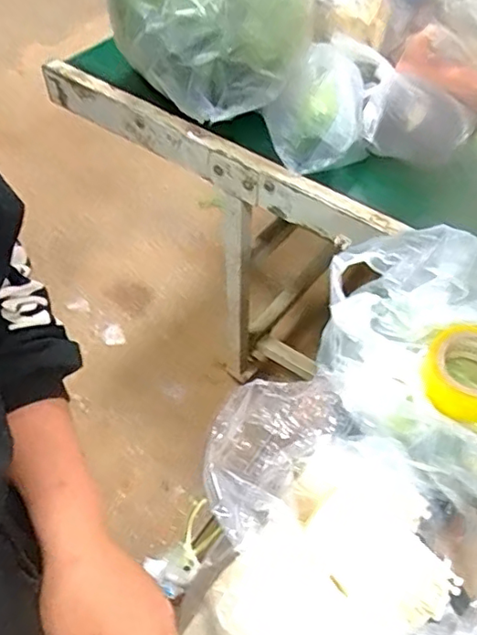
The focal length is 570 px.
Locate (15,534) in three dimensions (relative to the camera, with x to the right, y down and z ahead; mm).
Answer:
(-150, 146, 386)

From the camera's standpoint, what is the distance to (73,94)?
121.4cm

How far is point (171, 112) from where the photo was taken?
1.11 metres

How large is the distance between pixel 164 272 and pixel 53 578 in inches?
59.72

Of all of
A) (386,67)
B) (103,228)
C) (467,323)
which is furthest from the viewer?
(103,228)

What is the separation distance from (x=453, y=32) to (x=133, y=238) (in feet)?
4.08

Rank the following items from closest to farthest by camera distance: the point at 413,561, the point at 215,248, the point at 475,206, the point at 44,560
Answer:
the point at 44,560 < the point at 413,561 < the point at 475,206 < the point at 215,248

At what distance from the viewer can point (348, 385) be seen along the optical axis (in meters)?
0.70

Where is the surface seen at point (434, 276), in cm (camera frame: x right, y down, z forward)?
(25.2, -5.2, 72.6)

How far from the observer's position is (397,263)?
0.75 m

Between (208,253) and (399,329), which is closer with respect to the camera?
(399,329)

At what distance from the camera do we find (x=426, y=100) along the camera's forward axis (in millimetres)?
967

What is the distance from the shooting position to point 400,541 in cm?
54.9

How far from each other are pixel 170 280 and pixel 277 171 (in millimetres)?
882

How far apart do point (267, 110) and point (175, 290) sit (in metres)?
0.89

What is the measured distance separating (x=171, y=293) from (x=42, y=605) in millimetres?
1455

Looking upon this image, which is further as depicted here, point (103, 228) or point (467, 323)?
point (103, 228)

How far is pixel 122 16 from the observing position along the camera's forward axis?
1.02 m

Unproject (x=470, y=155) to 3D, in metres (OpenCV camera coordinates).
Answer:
(0.385, -0.268, 0.949)

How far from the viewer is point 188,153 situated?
3.620 feet

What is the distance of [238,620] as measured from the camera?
45.0cm

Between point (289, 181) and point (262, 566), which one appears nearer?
point (262, 566)

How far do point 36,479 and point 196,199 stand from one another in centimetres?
168.7
